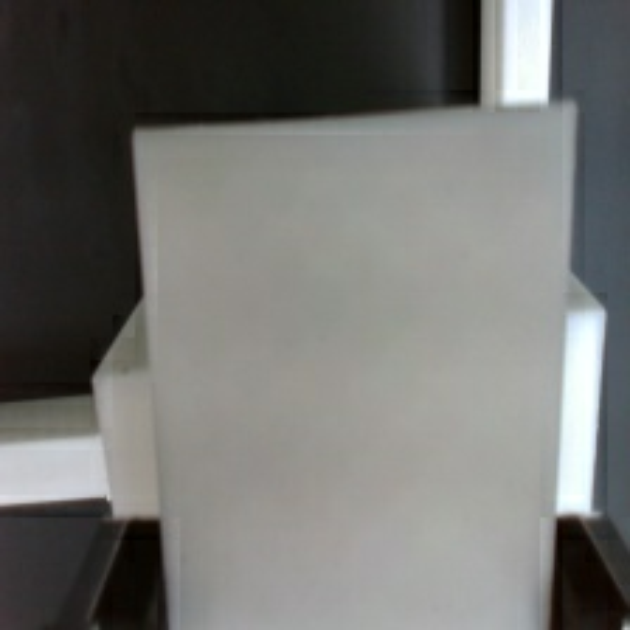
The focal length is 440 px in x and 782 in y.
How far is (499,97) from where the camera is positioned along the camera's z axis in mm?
194

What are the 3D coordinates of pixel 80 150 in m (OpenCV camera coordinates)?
(-0.120, -0.045, 0.223)

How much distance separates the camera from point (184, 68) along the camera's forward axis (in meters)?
0.22

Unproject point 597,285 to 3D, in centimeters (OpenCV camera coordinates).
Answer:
(14.6, -0.7, 23.5)

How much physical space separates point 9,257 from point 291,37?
0.525 feet

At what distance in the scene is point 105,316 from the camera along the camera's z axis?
24.0 cm

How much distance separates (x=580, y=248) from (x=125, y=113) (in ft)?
0.77

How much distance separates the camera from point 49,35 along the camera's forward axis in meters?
0.21

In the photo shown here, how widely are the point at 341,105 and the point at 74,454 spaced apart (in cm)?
17.3

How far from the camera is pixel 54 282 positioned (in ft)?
0.77

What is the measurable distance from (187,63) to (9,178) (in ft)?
0.32

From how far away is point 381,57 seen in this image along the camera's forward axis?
21.5 centimetres

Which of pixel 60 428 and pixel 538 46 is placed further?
pixel 60 428

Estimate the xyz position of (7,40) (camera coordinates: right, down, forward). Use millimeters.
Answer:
(-151, -73, 214)

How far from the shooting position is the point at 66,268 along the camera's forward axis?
234 millimetres

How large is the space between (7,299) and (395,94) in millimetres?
212

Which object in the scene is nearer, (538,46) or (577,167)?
(538,46)

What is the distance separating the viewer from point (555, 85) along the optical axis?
21.6cm

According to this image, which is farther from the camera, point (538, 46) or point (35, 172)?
point (35, 172)

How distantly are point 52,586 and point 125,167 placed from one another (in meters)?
0.16

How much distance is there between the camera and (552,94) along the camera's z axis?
21.7cm
